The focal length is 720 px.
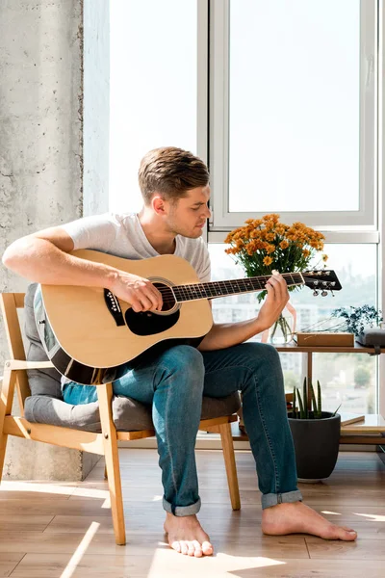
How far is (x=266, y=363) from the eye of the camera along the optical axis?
2182 mm

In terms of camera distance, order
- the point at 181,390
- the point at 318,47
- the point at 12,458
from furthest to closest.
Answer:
the point at 318,47 → the point at 12,458 → the point at 181,390

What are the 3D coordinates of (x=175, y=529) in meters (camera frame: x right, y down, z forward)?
(-0.05, 0.67, 2.01)

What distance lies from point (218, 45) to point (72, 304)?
6.26 ft

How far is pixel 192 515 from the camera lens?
6.62 ft

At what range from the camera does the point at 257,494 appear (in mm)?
2617

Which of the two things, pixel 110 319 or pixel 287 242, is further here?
pixel 287 242

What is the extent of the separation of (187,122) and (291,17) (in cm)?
71

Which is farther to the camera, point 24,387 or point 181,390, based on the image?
point 24,387

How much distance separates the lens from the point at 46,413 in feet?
7.28

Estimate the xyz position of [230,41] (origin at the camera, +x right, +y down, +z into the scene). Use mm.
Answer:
(184, -1196, 3479)

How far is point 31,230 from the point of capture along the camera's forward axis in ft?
9.32

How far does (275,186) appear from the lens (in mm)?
3465

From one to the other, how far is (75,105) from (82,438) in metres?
1.37

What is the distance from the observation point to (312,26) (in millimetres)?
3443

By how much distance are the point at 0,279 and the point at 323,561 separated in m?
1.63

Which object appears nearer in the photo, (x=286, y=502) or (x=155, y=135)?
(x=286, y=502)

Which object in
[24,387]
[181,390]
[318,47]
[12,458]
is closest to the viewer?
[181,390]

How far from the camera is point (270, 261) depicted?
2770 mm

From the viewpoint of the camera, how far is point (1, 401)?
7.84 feet

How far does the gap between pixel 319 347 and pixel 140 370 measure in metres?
1.02

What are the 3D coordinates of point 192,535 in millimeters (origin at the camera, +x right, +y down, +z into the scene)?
(1, 686, 2002)

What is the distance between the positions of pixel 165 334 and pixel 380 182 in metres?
1.70
